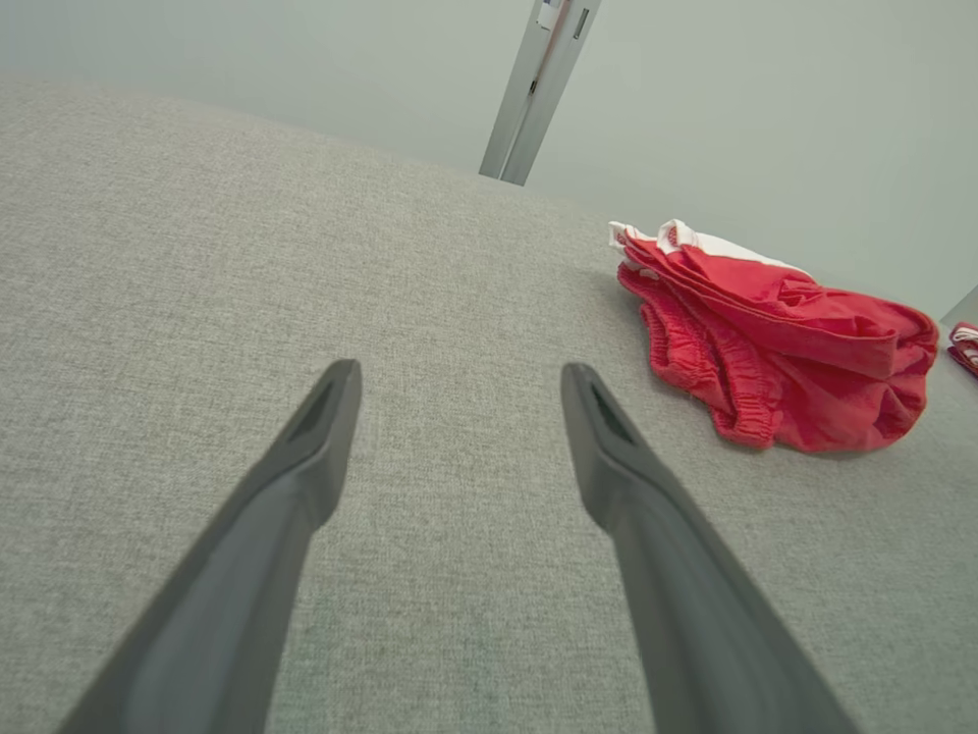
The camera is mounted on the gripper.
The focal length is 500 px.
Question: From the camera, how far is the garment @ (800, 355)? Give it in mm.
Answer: Roughly 237 mm from the viewpoint.

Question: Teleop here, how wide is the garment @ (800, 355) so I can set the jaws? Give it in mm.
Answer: My estimate is 168 mm.

